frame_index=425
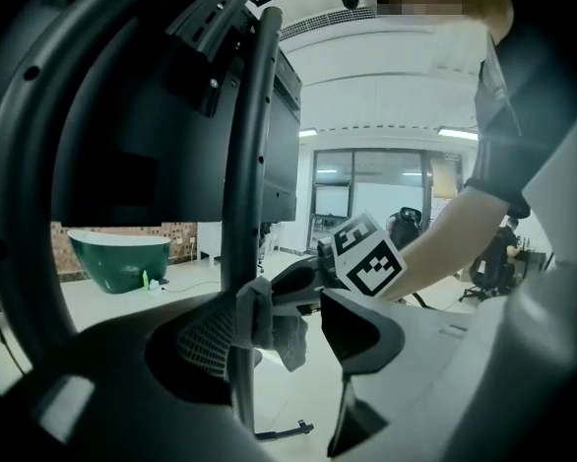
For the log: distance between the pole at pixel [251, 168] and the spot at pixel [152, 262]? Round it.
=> 210 centimeters
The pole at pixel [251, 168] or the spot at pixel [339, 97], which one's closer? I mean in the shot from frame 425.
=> The pole at pixel [251, 168]
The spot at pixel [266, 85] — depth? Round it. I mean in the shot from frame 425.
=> 15 centimeters
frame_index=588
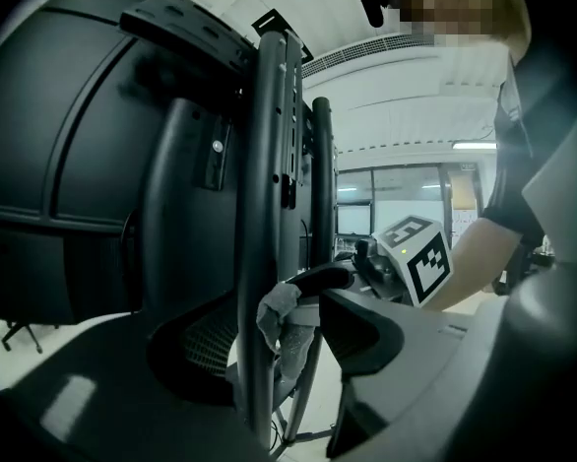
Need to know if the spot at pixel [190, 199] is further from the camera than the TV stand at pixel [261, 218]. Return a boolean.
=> True
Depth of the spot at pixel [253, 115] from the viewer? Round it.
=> 14 centimeters
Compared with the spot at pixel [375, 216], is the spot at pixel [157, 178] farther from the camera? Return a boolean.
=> False
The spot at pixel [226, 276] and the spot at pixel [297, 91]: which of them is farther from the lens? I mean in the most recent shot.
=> The spot at pixel [297, 91]
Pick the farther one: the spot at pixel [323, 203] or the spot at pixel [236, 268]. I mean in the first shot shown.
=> The spot at pixel [323, 203]
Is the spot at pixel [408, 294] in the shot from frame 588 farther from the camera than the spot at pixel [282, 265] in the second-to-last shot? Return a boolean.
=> False
